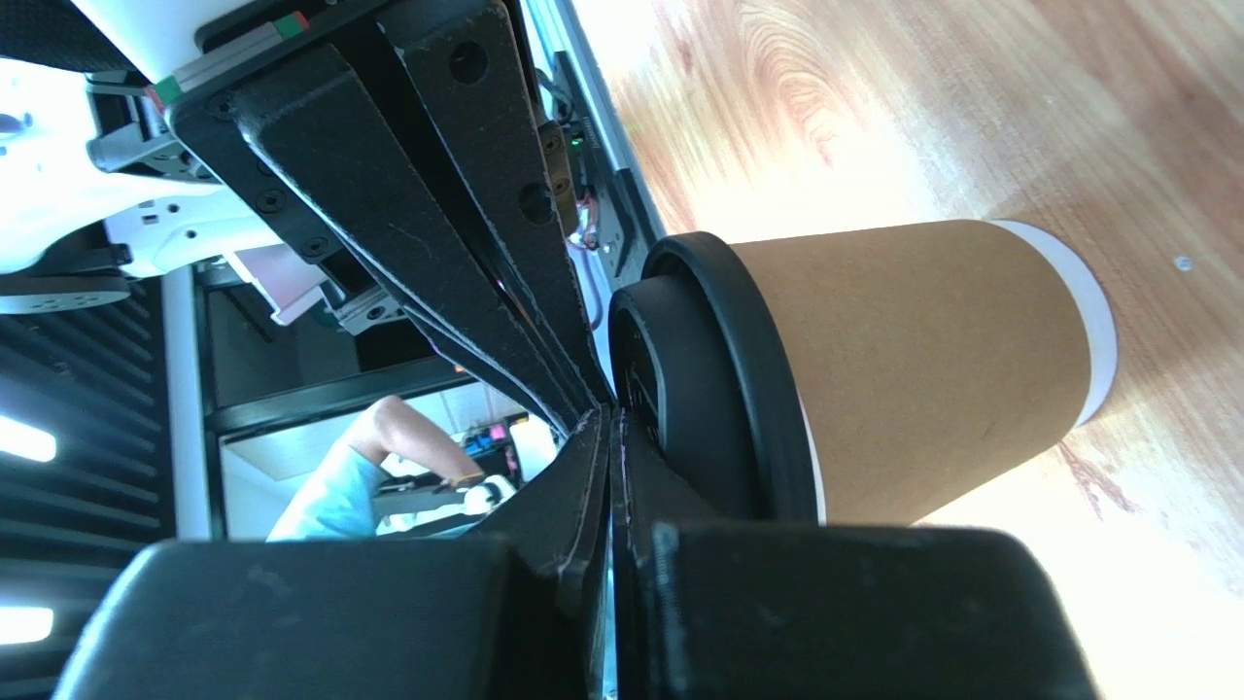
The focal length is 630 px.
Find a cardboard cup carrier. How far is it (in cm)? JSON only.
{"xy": [852, 367], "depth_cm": 11.9}
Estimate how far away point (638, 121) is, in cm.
42.0
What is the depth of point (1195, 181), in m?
0.122
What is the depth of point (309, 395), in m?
4.396
